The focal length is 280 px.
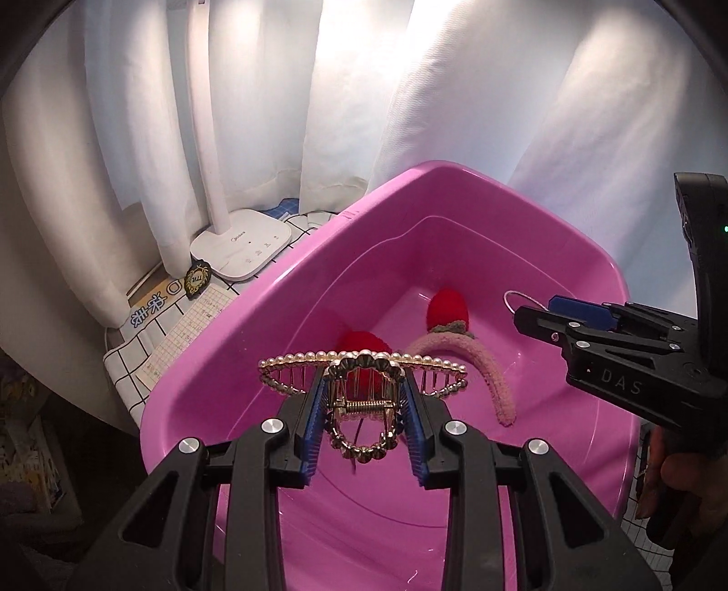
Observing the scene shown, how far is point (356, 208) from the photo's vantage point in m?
0.185

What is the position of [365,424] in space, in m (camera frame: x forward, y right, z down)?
(0.259, 0.000, 0.119)

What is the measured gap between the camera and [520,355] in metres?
0.341

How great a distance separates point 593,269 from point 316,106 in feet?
1.271

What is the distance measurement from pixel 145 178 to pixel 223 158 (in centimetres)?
12.7

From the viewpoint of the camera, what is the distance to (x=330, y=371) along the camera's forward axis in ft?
0.363

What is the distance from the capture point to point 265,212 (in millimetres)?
461

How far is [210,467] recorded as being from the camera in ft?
0.200

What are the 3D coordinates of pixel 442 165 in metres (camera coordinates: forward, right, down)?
(0.255, 0.080, -0.143)

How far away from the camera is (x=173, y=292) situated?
346 mm

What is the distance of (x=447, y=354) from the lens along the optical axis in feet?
1.083

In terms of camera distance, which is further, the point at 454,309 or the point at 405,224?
the point at 454,309

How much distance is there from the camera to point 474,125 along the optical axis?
230mm

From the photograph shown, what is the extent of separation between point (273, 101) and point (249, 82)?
6.2 centimetres

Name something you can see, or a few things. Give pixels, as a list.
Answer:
- checked tablecloth (123, 359)

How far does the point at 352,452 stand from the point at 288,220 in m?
0.423

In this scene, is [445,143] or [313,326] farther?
[445,143]

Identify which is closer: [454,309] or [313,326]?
[313,326]
